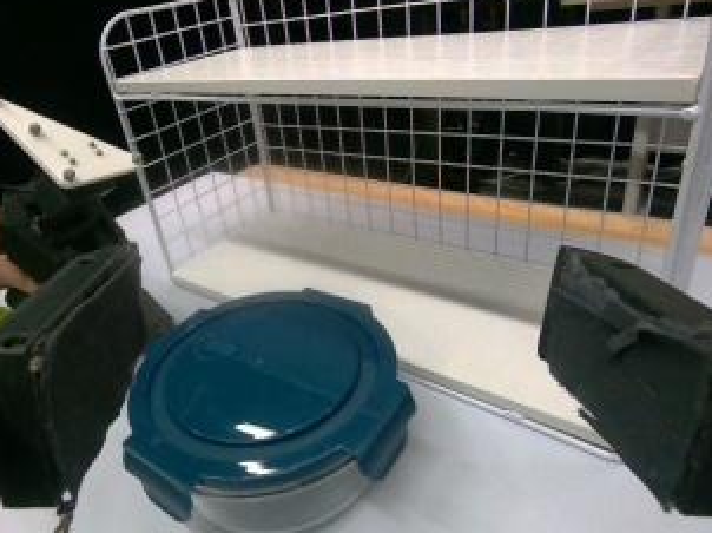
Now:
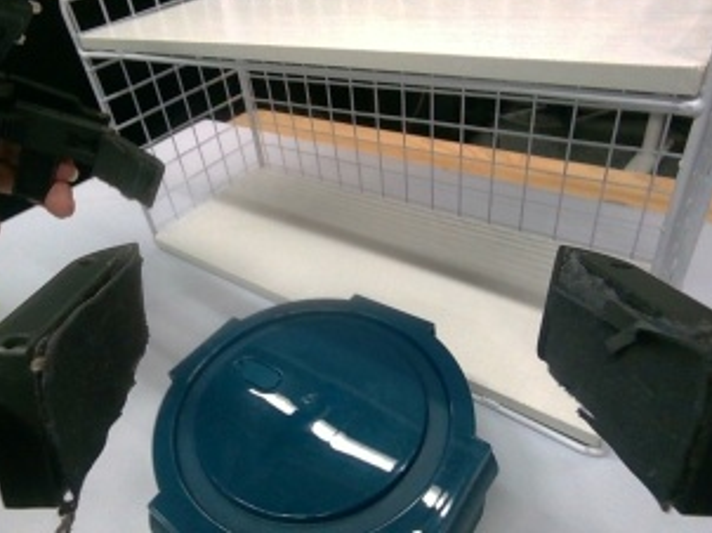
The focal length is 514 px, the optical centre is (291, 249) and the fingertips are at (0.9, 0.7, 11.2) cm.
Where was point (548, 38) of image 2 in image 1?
[546, 68]
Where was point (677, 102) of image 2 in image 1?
[676, 109]
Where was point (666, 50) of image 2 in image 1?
[658, 70]
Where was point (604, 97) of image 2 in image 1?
[604, 109]
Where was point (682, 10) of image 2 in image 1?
[667, 46]
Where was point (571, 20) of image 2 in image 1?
[567, 56]
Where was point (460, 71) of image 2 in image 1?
[466, 93]
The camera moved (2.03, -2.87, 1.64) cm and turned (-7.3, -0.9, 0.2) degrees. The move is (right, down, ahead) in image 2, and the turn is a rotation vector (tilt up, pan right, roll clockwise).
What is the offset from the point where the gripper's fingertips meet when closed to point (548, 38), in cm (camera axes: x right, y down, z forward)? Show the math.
In image 1: (546, 68)
Lens distortion: small
Corrected for the turn = (546, 68) rotated by (7.3, 0.9, -0.2) degrees = (570, -12)
Parallax in y = -12 − 38 = -50 px
Pixels from centre = -12 − 249 = -261 px
Depth = (focal length × move down − pixels from centre × move ahead) ÷ parallax = (514 × (-2.87) − (-261) × 1.64) ÷ (-50) = (-1475.18 − (-428.04)) ÷ (-50) = -1047.14 ÷ (-50) = 20.9 cm
Right of the camera = (x − centre x) × depth ÷ focal length = (548 − 291) × 20.9 ÷ 514 = 10.4 cm
Down from the camera = (y − centre y) × depth ÷ focal length = (38 − 249) × 20.9 ÷ 514 = -8.6 cm
From the fingertips = (right, down, depth) − fingertips = (10.4, -8.6, 20.9) − (0.9, 0.7, 11.2) = (9.5, -9.3, 9.7) cm
Would closing now pinch that exact spot? no
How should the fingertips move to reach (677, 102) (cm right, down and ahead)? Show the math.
In image 1: (676, 109)
Lens distortion: small
Corrected for the turn = (676, 109) rotated by (7.3, 0.9, -0.2) degrees = (706, 32)
Parallax in y = 32 − 102 = -70 px
Pixels from centre = 32 − 249 = -217 px
Depth = (focal length × move down − pixels from centre × move ahead) ÷ parallax = (514 × (-2.87) − (-217) × 1.64) ÷ (-70) = (-1475.18 − (-355.88)) ÷ (-70) = -1119.3 ÷ (-70) = 16.0 cm
Right of the camera ≈ 12.2 cm
Down from the camera ≈ -4.6 cm
From the fingertips = (right, down, depth) − fingertips = (12.2, -4.6, 16.0) − (0.9, 0.7, 11.2) = (11.3, -5.3, 4.8) cm
Would closing now pinch that exact spot? no
